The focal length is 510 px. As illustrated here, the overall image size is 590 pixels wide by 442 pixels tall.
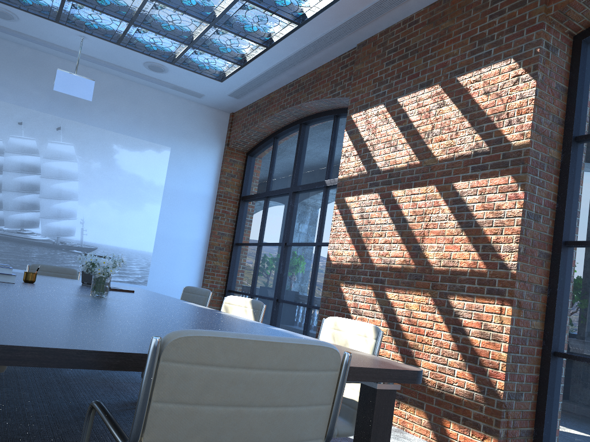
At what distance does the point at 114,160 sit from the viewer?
8153 mm

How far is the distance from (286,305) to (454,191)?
3.57 meters

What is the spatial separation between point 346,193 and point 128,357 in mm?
4475

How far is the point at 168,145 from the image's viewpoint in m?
8.60

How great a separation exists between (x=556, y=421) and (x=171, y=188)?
22.0ft

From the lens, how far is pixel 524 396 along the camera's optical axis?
3.72m

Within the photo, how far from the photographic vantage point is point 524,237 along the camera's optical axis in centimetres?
374

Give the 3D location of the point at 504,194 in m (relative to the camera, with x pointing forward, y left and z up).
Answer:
(3.89, -1.59, 0.35)

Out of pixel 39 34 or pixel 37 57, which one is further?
pixel 37 57

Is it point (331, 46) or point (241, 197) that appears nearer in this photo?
point (331, 46)

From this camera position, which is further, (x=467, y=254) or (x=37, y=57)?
(x=37, y=57)

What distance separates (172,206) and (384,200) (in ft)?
15.2

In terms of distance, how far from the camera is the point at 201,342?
1165mm

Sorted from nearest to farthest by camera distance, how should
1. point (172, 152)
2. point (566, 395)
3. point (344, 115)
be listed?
1. point (566, 395)
2. point (344, 115)
3. point (172, 152)

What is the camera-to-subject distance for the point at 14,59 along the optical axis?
744 centimetres

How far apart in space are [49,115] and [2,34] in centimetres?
122

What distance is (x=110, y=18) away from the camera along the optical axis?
248 inches

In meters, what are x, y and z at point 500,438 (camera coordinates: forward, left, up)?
(3.59, -1.44, -1.38)

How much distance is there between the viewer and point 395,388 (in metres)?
1.98

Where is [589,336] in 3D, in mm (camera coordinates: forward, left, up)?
(3633, -2097, -681)

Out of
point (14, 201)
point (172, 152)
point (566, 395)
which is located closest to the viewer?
point (566, 395)

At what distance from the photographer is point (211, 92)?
27.2 feet

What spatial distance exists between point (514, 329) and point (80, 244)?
21.3 feet
